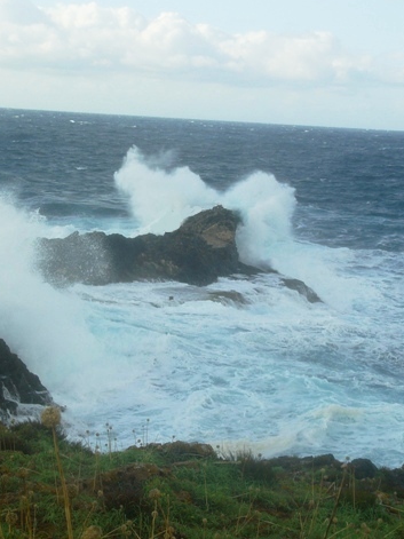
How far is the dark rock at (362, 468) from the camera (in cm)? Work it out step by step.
Opposite edges: (351, 468), (378, 468)
True span ≈ 36.6 cm
Span in pixels = 378 - 351 = 27 px
Focal length ≈ 670 px
Distance = focal length × true span / span in pixels = 670 × 36.6 / 27 = 908.2 cm
